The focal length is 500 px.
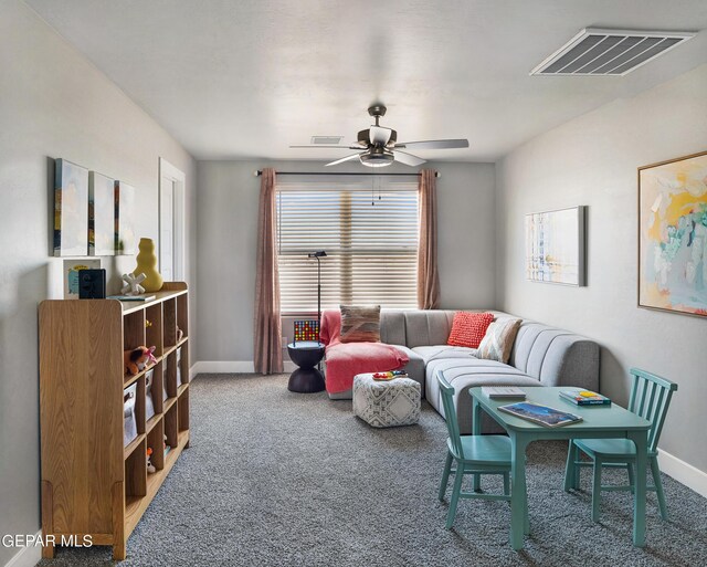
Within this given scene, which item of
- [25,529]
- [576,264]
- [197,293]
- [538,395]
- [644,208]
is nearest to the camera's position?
[25,529]

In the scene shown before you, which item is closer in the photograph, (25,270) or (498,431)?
(25,270)

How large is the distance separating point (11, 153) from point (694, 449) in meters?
4.04

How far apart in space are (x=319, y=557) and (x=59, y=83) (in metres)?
2.74

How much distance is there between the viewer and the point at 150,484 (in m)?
2.94

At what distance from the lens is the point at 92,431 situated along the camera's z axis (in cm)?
243

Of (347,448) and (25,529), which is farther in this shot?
(347,448)

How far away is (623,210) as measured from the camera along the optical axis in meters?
3.75

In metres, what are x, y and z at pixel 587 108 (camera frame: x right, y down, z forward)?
(1.87, -1.40, 4.04)

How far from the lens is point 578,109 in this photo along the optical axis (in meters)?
4.07

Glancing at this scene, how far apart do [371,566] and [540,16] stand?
274cm

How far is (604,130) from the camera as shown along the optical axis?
3.95m

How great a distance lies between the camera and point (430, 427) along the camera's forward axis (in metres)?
4.27

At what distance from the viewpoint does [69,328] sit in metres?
2.42

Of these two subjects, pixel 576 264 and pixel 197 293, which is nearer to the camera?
pixel 576 264

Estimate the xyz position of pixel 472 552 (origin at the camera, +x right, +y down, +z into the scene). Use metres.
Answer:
(0.57, 1.29, 2.42)

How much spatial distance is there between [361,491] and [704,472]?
2.05 meters

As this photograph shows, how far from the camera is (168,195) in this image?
5.25 m

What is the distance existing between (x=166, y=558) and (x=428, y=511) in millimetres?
1371

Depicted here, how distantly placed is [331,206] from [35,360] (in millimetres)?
4300

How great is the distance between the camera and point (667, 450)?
333 centimetres

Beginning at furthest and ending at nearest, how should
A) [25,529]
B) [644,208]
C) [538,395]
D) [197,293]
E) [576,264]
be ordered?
1. [197,293]
2. [576,264]
3. [644,208]
4. [538,395]
5. [25,529]

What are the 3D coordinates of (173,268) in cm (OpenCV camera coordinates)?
(-192, -17, 540)
